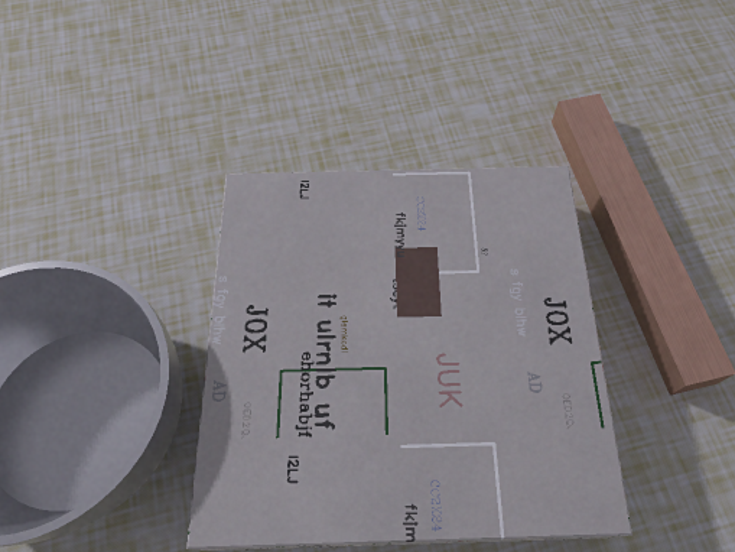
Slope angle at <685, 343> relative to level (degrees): 0
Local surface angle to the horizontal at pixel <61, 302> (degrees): 72
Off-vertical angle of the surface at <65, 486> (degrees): 90
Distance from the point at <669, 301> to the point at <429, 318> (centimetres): 12.8
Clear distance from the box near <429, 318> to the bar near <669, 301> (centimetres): 1.8
